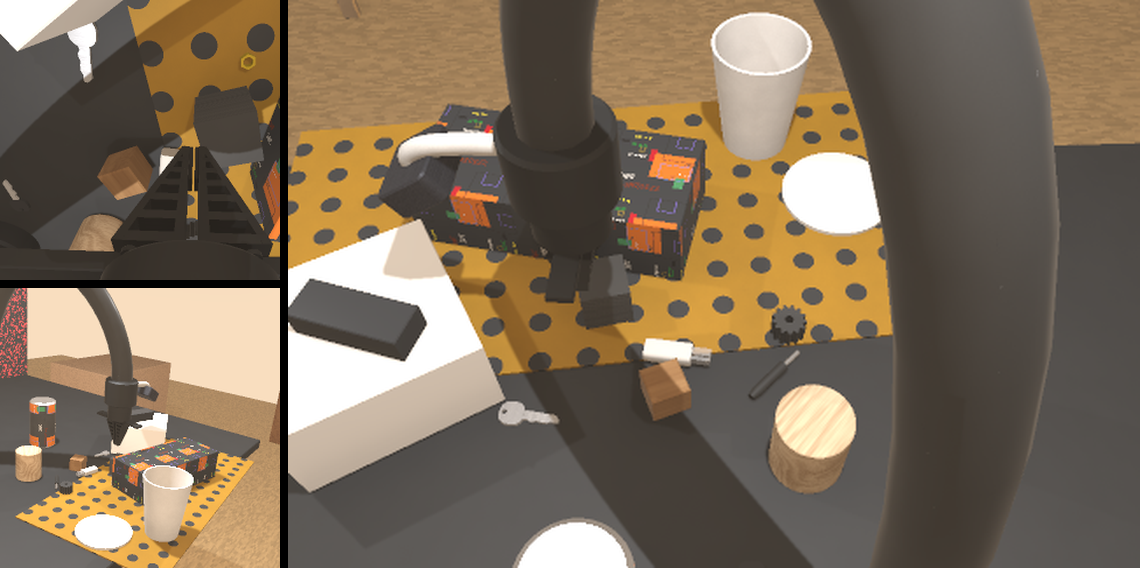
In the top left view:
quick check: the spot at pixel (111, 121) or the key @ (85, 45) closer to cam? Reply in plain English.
In this photo, of the spot at pixel (111, 121) and the key @ (85, 45), the one closer to the camera is the key @ (85, 45).
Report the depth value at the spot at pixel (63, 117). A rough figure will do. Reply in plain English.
The spot at pixel (63, 117) sits 216 millimetres from the camera.
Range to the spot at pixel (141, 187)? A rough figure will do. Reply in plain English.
From the lens, the spot at pixel (141, 187) is about 203 millimetres away.
